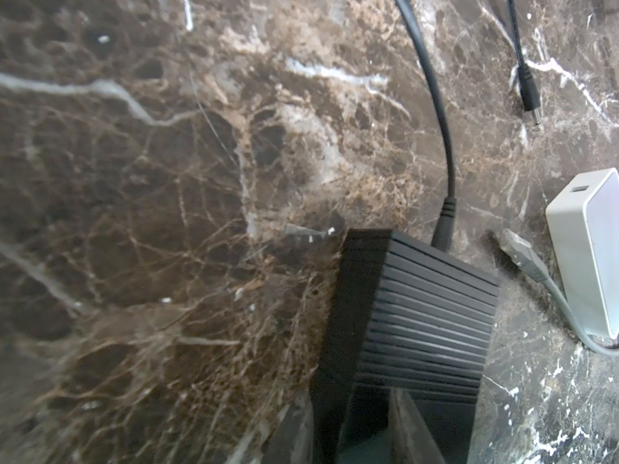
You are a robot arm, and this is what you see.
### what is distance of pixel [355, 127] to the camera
Close to 122 mm.

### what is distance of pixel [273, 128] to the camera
Close to 108 mm.

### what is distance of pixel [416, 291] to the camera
Close to 97 mm.

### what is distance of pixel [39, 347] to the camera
Close to 81 mm.

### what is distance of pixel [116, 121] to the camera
Close to 90 mm.

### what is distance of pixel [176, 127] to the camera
Close to 96 mm.

